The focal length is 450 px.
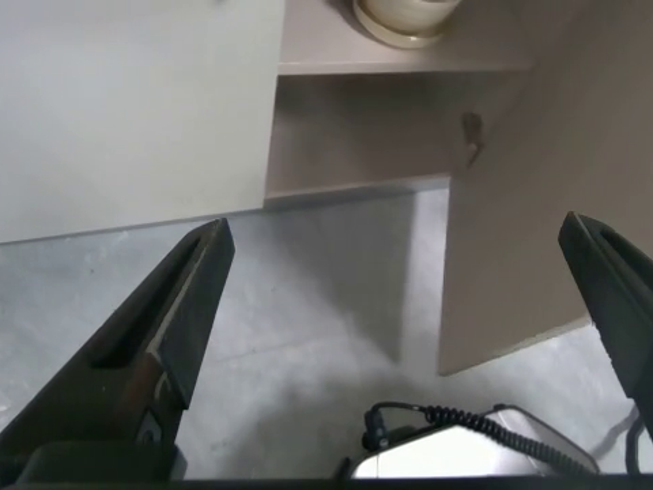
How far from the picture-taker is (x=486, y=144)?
0.701 metres

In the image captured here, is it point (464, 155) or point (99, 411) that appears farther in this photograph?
point (464, 155)

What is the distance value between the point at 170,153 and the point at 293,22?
21.3 centimetres

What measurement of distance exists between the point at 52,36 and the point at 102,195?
24.3 centimetres

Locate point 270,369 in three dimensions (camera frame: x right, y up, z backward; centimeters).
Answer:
(-9.2, -20.7, -74.5)

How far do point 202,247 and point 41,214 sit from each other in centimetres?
57.2

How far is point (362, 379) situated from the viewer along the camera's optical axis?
76.5cm

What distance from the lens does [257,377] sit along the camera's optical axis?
736 millimetres

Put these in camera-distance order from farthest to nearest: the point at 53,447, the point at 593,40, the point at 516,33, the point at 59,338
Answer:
the point at 59,338 → the point at 516,33 → the point at 593,40 → the point at 53,447

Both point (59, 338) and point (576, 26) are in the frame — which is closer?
point (576, 26)

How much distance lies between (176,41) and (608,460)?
3.187ft

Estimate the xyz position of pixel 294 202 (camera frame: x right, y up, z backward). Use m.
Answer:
(-0.058, 0.081, -0.848)

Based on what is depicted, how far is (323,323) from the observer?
0.792m

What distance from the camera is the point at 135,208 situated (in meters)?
0.630

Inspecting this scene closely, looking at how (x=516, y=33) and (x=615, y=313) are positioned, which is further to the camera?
(x=516, y=33)

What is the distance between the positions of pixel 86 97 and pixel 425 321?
63.6 cm

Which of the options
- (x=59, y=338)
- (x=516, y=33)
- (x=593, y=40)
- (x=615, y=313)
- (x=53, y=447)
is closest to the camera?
(x=53, y=447)

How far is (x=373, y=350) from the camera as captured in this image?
0.788 metres

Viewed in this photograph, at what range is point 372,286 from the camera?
2.735 feet

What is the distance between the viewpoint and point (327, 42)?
0.525 meters

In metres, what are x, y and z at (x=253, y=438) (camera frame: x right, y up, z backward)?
(-0.113, -0.304, -0.700)

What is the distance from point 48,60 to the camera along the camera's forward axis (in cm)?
39.1

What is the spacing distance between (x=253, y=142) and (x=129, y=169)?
150mm
